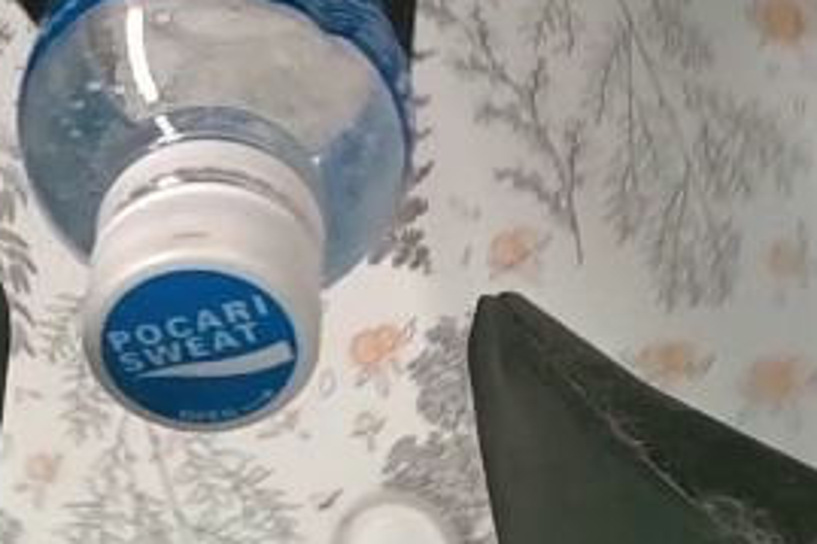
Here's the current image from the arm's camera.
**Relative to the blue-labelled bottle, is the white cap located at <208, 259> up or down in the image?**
down

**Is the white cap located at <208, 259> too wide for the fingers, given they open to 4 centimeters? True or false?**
False.

